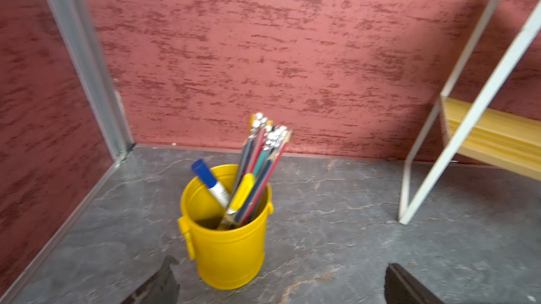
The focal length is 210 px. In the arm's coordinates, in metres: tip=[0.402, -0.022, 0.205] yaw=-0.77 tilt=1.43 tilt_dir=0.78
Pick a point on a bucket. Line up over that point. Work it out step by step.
Bucket: pixel (227, 249)
Where the gripper would land: below the picture
Gap right in the picture ≈ -0.040 m
Gap up in the picture ≈ 0.077 m
Picture right, in the arm's axes = (cos(yaw), sin(yaw)) = (cos(-0.77), sin(-0.77)) = (0.718, -0.696)
Picture up, in the arm's axes = (-sin(yaw), cos(yaw)) = (0.696, 0.718)
Move = gap right × picture right + gap up × picture up = -0.040 × (0.718, -0.696) + 0.077 × (0.696, 0.718) = (0.025, 0.083) m
New position = tip + move = (0.402, -0.022) + (0.025, 0.083) = (0.427, 0.061) m
Distance to move = √(0.025² + 0.083²) = 0.087 m
Lined up before the move (within 0.02 m)? 0.087 ≥ 0.02, so no
